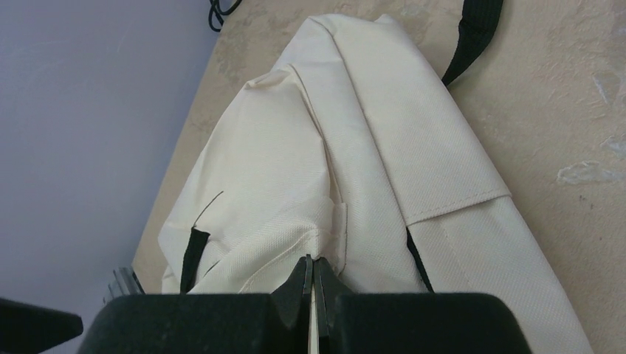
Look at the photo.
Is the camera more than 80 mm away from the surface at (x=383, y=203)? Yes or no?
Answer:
Yes.
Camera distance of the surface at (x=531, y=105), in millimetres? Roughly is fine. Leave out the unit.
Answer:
211
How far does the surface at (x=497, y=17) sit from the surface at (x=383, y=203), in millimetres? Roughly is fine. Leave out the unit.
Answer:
177
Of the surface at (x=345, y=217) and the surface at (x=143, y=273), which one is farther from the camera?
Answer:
surface at (x=143, y=273)
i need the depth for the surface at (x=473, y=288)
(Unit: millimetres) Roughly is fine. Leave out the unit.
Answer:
154
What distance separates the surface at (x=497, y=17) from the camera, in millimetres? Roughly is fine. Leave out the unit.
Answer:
236
